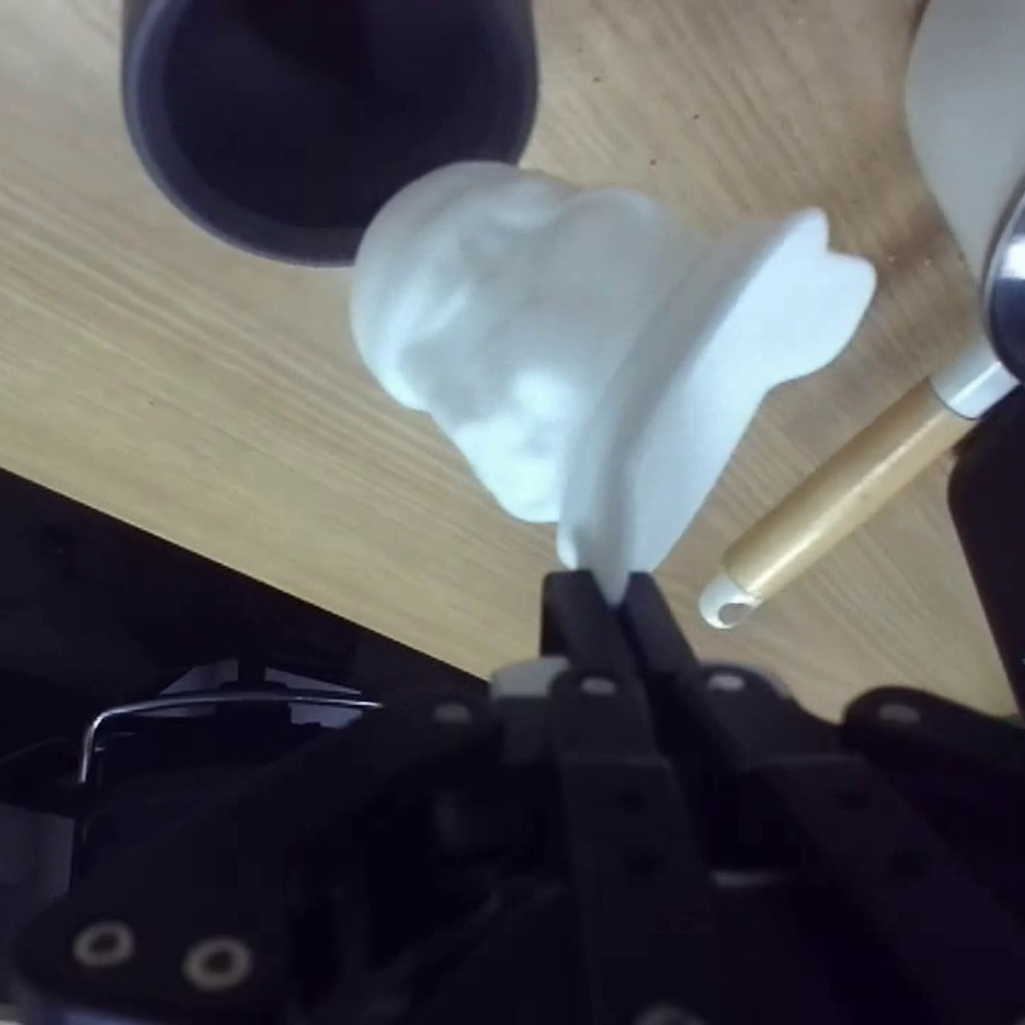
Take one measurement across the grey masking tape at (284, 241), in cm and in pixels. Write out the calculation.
Physical size ≈ 8.8 cm
Edges: (130, 133), (530, 133)
Size in pixels = 530 - 130 = 400 px
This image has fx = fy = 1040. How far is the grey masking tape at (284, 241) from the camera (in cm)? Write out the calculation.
Depth = focal length * physical size / size in pixels = 1040 * 8.8 / 400 = 22.9 cm
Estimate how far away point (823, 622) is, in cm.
65.3
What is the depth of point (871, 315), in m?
0.411
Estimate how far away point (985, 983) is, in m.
0.073
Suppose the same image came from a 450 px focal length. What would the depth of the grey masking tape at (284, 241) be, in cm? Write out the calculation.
Depth = focal length * physical size / size in pixels = 450 * 8.8 / 400 = 9.9 cm
